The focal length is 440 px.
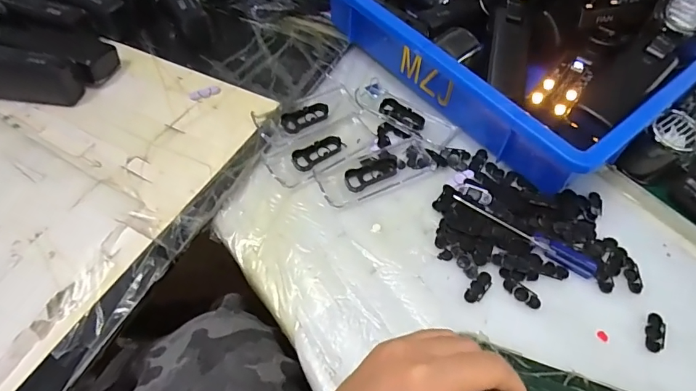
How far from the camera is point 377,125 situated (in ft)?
1.44

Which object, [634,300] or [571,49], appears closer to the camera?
[634,300]

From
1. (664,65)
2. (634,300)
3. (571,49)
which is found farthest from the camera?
(571,49)

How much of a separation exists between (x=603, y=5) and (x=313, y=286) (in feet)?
1.31

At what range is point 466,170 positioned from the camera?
0.41m

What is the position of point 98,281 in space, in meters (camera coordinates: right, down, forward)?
(-0.180, 0.061, 0.331)

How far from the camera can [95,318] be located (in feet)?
1.03

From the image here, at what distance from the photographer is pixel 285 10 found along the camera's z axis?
544mm

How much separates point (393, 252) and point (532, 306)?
114 millimetres

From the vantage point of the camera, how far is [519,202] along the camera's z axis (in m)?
0.38

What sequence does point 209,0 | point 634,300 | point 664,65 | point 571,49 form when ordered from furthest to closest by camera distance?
point 209,0
point 571,49
point 664,65
point 634,300

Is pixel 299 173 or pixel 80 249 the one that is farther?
pixel 299 173

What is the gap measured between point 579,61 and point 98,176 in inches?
18.85

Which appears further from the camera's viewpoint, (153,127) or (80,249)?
(153,127)

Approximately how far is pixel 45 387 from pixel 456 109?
1.271 ft

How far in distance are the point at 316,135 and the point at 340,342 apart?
199 mm

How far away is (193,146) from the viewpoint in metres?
0.41

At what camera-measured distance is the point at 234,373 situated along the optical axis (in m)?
0.32

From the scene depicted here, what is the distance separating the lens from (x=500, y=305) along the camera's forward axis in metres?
0.33

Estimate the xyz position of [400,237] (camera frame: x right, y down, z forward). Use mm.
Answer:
(45, 35, 367)

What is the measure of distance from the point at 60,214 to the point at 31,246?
0.098 feet

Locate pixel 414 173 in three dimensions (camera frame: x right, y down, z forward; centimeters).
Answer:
(6.3, -2.0, 40.0)

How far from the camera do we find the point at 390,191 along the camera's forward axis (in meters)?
0.39
